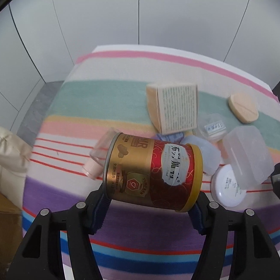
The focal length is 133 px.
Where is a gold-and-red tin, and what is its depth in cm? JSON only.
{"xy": [152, 172], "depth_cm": 8.0}
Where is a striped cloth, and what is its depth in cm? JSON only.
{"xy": [113, 99], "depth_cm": 19.0}
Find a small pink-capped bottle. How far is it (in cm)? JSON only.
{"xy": [98, 157], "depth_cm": 13.8}
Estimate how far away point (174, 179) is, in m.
0.078
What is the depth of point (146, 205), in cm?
8.8
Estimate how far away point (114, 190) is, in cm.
8.3
